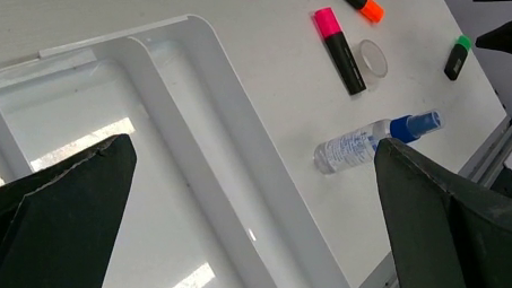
Does the small bottle at (350, 149) fall inside the right half of the frame?
yes
Which direction, right or left, do you sweep the small bottle at (350, 149) to get it farther from the gripper, as the camera sees it?
right
